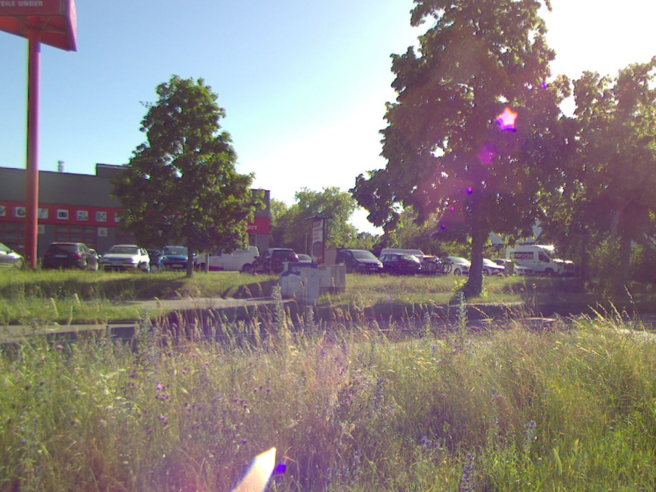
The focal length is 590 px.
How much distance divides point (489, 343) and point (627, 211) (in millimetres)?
27978

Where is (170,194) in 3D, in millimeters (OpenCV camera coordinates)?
(-6634, -2098, 26546)

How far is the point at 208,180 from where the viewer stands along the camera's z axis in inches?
1048

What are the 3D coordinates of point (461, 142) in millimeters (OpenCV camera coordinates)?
(6216, -4654, 26819)

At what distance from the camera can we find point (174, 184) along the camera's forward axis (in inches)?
1037

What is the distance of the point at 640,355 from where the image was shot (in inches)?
210

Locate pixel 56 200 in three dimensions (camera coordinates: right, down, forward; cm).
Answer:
(-2177, -349, 5164)

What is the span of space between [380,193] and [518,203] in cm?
650

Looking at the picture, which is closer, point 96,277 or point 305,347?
point 305,347

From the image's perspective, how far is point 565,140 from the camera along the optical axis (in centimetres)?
2597

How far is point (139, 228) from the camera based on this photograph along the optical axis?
91.5 ft

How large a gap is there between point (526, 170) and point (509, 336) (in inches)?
879

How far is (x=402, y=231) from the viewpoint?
67753mm

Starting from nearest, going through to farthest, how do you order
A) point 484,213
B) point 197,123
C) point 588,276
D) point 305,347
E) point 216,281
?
point 305,347 < point 484,213 < point 216,281 < point 197,123 < point 588,276

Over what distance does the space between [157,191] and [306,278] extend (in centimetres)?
808

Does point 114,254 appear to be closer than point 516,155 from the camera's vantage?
No

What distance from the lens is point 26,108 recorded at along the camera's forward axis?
31.8 metres

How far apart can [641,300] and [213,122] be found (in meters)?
20.9

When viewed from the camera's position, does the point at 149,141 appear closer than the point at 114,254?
Yes

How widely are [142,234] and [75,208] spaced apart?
27.6 m

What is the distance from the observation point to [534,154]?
2588 centimetres

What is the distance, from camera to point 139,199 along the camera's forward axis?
1176 inches

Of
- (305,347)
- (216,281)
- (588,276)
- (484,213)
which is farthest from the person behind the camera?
(588,276)
